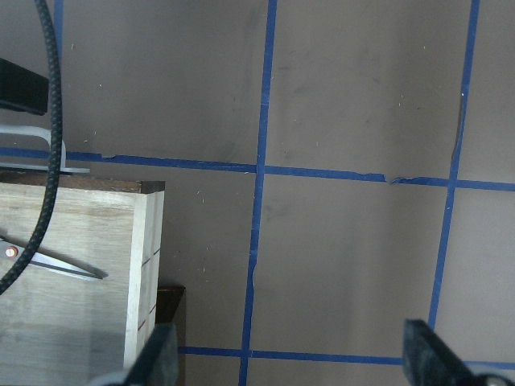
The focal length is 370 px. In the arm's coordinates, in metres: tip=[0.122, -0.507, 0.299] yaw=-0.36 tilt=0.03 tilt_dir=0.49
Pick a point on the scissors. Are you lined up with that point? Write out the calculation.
Scissors: at (11, 251)
Spot straight below the gripper: (265, 221)
Offset right in the picture ≈ -0.232 m
Offset up in the picture ≈ -0.004 m
Picture right, in the arm's axes = (cos(yaw), sin(yaw)) = (cos(-0.36), sin(-0.36)) = (0.936, -0.352)
Picture up, in the arm's axes = (-sin(yaw), cos(yaw)) = (0.352, 0.936)
Move = offset right · picture right + offset up · picture up = -0.232 · (0.936, -0.352) + (-0.004) · (0.352, 0.936) = (-0.219, 0.078) m
Target = tip + move = (0.122, -0.507) + (-0.219, 0.078) = (-0.097, -0.429) m
Distance to move = √((-0.219)² + 0.078²) = 0.232 m
Lined up (within 0.02 m)? 0.232 ≥ 0.02, so no
